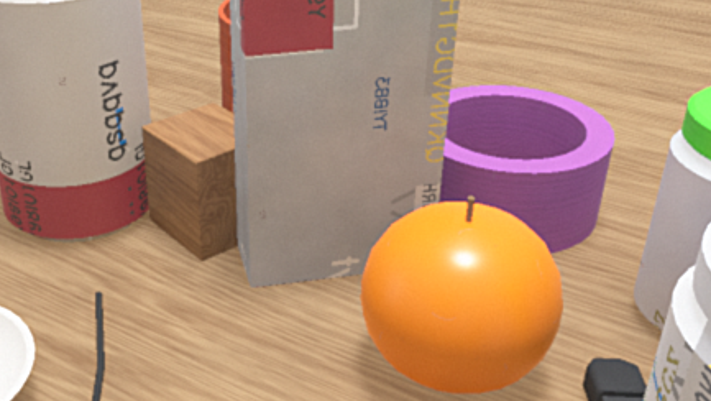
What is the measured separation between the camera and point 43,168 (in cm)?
42.3

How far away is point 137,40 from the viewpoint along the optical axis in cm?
42.7

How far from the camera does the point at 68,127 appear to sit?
41.3 centimetres

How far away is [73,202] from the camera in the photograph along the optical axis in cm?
43.5

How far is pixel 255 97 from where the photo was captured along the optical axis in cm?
37.6

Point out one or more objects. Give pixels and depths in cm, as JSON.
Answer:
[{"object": "block", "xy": [194, 179], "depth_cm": 42.1}, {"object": "jar", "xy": [61, 71], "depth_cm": 39.9}, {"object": "box", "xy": [339, 66], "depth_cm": 38.0}]

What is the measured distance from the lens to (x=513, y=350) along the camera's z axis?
339mm

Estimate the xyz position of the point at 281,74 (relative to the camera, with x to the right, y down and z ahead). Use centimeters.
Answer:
(-3.2, -5.3, 37.4)

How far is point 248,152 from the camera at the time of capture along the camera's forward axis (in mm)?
388

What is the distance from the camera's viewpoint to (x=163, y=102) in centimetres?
60.4
